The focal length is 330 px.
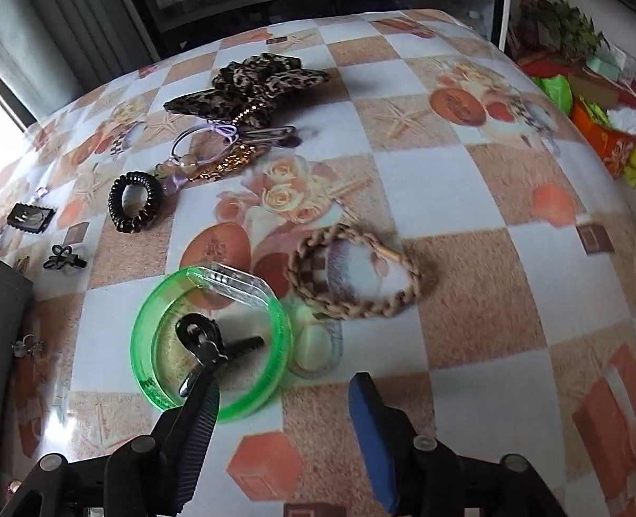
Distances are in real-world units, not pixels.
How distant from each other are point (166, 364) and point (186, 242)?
7.2cm

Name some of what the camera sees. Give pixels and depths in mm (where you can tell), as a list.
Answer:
- black spiral hair tie [135,201]
- green bangle [212,341]
- braided bracelet [355,278]
- black square clip [29,217]: 222 mm
- small black bow clip [64,259]: 181 mm
- leopard bow [249,84]: 207 mm

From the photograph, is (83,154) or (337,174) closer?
(337,174)

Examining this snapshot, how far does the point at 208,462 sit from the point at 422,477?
0.096m

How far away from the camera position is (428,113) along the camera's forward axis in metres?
0.210

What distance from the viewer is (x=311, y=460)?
0.366ft

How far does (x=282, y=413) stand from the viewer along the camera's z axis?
4.84 inches

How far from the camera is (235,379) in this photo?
0.433 ft

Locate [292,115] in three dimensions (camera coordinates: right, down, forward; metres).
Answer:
(-0.016, -0.107, 0.225)

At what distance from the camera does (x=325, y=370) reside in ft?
0.430

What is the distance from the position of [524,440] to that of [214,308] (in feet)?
0.517

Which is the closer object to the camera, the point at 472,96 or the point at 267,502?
the point at 267,502

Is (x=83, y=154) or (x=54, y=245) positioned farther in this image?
(x=83, y=154)

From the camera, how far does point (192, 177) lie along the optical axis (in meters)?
0.204

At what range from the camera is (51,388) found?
0.136 metres

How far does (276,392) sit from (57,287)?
0.176 m

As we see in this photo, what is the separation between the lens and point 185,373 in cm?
13.5

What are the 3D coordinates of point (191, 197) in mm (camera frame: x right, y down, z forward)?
(-79, -41, 195)
